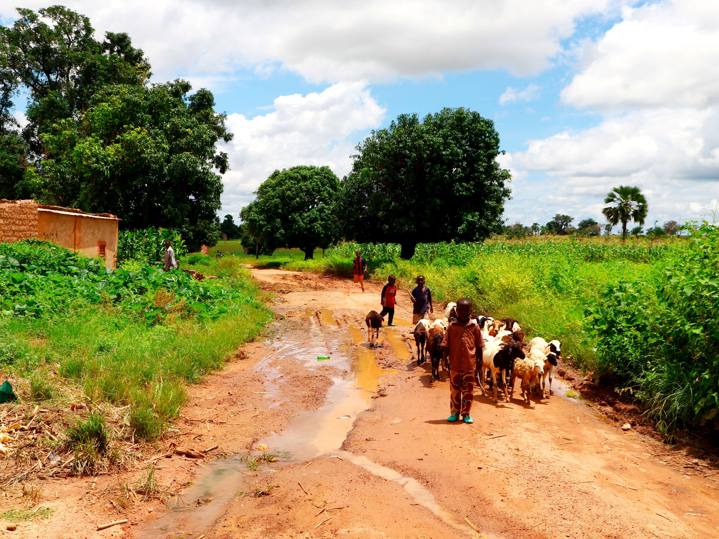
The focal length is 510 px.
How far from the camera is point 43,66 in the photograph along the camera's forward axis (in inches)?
1241

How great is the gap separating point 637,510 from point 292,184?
148ft

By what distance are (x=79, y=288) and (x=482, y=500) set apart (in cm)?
1127

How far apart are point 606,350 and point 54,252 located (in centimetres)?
1471

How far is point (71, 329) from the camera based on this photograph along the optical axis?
9.61 metres

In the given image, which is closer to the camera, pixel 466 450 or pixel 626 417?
pixel 466 450

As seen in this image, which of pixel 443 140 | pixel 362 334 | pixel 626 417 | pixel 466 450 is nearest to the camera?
pixel 466 450

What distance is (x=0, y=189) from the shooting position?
31.8 m

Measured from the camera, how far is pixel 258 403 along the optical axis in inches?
324

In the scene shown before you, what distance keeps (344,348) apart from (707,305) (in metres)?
7.45

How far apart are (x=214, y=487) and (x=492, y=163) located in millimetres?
28983

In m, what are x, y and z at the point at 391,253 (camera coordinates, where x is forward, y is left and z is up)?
(30.81, -1.95, 0.94)

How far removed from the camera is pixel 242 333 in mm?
12330

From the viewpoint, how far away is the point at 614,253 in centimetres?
2305

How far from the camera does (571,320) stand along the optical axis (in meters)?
11.4

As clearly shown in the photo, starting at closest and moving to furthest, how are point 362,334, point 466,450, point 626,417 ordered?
1. point 466,450
2. point 626,417
3. point 362,334

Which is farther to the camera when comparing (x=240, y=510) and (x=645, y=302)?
(x=645, y=302)

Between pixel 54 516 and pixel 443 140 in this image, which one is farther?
pixel 443 140

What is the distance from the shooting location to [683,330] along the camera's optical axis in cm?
702

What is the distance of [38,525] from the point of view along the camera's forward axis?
433 cm

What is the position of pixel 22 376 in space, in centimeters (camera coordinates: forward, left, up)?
(717, 485, -154)

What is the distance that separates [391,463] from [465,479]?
2.85 ft

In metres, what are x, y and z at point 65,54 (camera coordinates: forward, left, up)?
(31.24, 18.40, 13.42)
